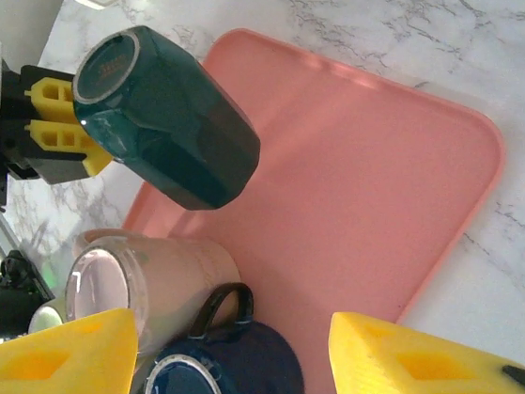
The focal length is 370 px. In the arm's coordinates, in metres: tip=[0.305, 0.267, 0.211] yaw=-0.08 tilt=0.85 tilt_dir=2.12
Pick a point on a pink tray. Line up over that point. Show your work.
Pink tray: at (376, 172)
Going straight down, the gripper lands at: (393, 291)
Error right in the image ≈ -0.005 m
Error up in the image ≈ 0.083 m
Image right, in the arm's axes = (cos(yaw), sin(yaw)) = (cos(-0.08), sin(-0.08)) = (0.997, -0.080)
Image up, in the arm's axes = (-sin(yaw), cos(yaw)) = (0.080, 0.997)
Move = error right × image right + error up × image up = -0.005 × (0.997, -0.080) + 0.083 × (0.080, 0.997) = (0.002, 0.083) m
Target = tip + move = (0.305, 0.267) + (0.002, 0.083) = (0.307, 0.350) m
Length of the move = √(0.002² + 0.083²) = 0.083 m
Lined up before moving (within 0.02 m)? 0.083 ≥ 0.02, so no
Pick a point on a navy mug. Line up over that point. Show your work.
Navy mug: at (240, 365)
Going straight down, the gripper lands at: (393, 291)
Error right in the image ≈ -0.085 m
Error up in the image ≈ -0.047 m
Image right, in the arm's axes = (cos(yaw), sin(yaw)) = (cos(-0.08), sin(-0.08)) = (0.997, -0.080)
Image up, in the arm's axes = (-sin(yaw), cos(yaw)) = (0.080, 0.997)
Move = error right × image right + error up × image up = -0.085 × (0.997, -0.080) + (-0.047) × (0.080, 0.997) = (-0.089, -0.040) m
Target = tip + move = (0.305, 0.267) + (-0.089, -0.040) = (0.216, 0.227) m
Length of the move = √((-0.089)² + (-0.040)²) = 0.098 m
Lined up before moving (within 0.02 m)? 0.098 ≥ 0.02, so no
